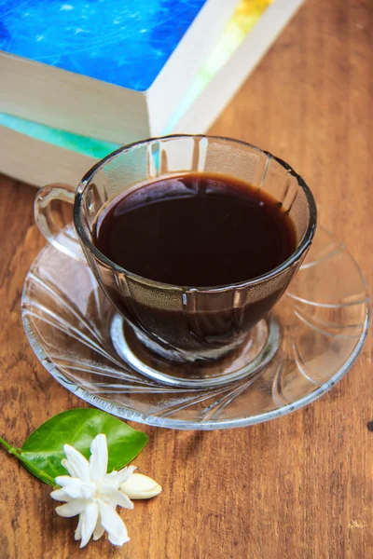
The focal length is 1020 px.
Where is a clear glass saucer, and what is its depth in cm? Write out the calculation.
Position in the image: (242, 402)
Edges: (33, 346), (363, 340)
Size in the image = sqrt((363 - 33)^2 + (346 - 340)^2) = 330 px
Actual size ≈ 12.9 cm
Distance from the camera = focal length * actual size / size in the image = 1020 * 12.9 / 330 = 39.9 cm
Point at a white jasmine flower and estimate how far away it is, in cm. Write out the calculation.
Position in the image: (93, 494)
Edges: (72, 446), (114, 544)
Size in the image = sqrt((114 - 72)^2 + (544 - 446)^2) = 107 px
Actual size ≈ 3.6 cm
Distance from the camera = focal length * actual size / size in the image = 1020 * 3.6 / 107 = 34.3 cm
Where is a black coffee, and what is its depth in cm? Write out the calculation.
Position in the image: (196, 231)
Edges: (95, 229), (293, 233)
Size in the image = sqrt((293 - 95)^2 + (233 - 229)^2) = 198 px
Actual size ≈ 7.7 cm
Distance from the camera = focal length * actual size / size in the image = 1020 * 7.7 / 198 = 39.7 cm
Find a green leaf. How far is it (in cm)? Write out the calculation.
Position in the image: (81, 440)
Edges: (20, 450), (145, 433)
Size in the image = sqrt((145 - 20)^2 + (450 - 433)^2) = 126 px
Actual size ≈ 4.6 cm
Distance from the camera = focal length * actual size / size in the image = 1020 * 4.6 / 126 = 37.2 cm
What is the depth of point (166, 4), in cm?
45.0
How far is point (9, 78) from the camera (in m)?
0.441
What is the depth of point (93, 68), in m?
0.423
